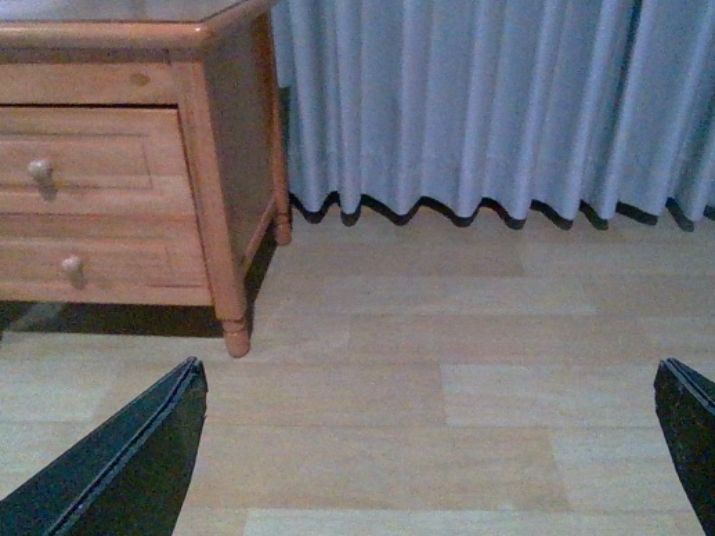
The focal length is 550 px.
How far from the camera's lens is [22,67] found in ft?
2.11

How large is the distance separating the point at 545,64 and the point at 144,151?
709 mm

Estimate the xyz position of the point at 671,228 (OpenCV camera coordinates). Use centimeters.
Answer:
(71.3, -9.0, 121.3)

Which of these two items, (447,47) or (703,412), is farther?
(447,47)

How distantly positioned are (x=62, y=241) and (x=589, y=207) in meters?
1.11

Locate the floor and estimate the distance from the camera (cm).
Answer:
(493, 445), 73.8 cm

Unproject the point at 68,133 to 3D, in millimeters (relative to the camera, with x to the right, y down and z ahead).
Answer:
(-354, -166, 683)

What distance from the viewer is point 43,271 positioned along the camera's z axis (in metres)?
0.79

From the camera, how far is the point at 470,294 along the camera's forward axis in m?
1.02

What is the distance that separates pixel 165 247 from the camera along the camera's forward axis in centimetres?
76.0

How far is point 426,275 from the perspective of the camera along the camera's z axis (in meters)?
1.08

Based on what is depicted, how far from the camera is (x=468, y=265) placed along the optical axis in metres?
1.10

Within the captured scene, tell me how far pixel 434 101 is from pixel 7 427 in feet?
2.88

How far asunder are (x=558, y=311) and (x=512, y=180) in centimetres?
31.3

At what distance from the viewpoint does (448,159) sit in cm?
111.9

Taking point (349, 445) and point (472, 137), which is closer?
point (349, 445)

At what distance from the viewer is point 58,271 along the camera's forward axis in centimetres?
79.0

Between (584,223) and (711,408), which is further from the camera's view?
(584,223)
